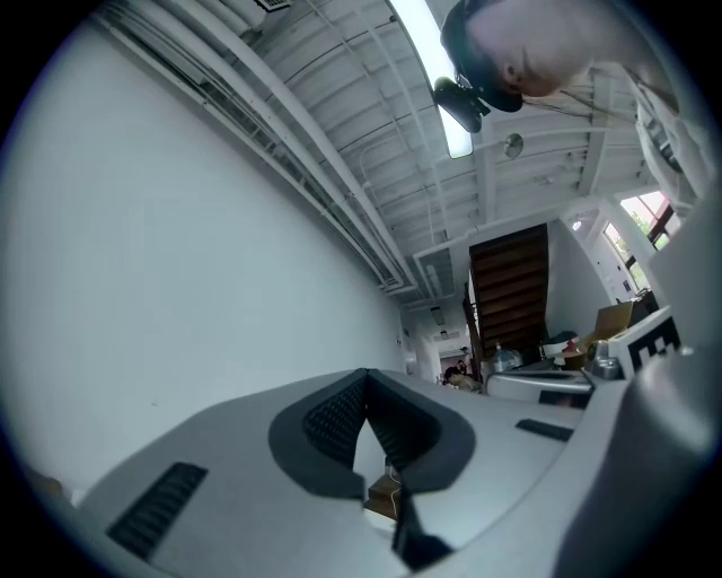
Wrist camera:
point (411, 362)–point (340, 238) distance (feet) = 8.0
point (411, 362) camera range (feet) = 9.4
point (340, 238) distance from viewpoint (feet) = 5.9
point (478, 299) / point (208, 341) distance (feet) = 9.7
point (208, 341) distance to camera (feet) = 1.7
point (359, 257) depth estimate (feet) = 6.9
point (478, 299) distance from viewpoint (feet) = 7.5
